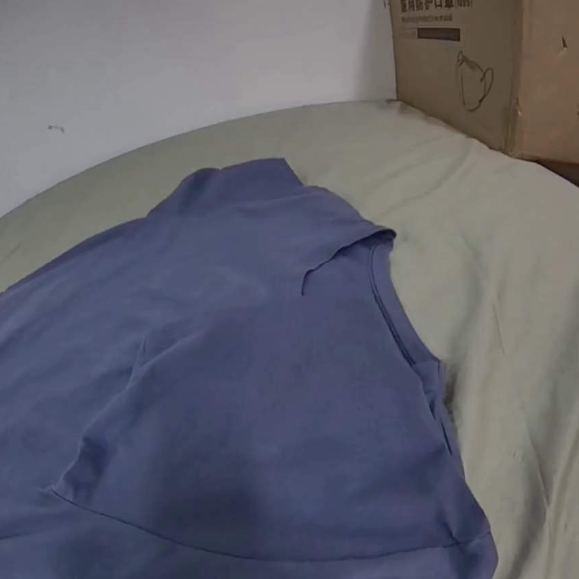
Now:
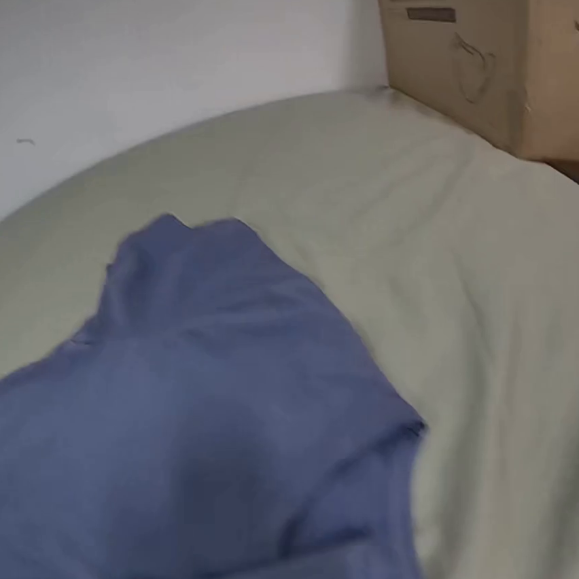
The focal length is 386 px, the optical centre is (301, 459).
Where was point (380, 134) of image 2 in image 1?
[390, 135]
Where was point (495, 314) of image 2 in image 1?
[488, 253]
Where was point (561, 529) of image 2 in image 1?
[557, 392]
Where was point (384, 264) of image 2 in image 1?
[395, 219]
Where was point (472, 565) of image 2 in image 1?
[484, 412]
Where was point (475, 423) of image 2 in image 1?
[475, 317]
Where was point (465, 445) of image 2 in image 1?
[468, 331]
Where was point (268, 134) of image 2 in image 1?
[289, 131]
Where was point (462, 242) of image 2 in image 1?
[460, 208]
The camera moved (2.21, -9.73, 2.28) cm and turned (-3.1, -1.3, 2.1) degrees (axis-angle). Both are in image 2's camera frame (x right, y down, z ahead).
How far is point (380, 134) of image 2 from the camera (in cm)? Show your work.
In image 1: (390, 135)
Lens distortion: too large to triangulate
Depth by eye: about 44.4 cm
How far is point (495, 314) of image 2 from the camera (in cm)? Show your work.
In image 1: (488, 253)
Lens distortion: too large to triangulate
Depth by eye: about 24.9 cm
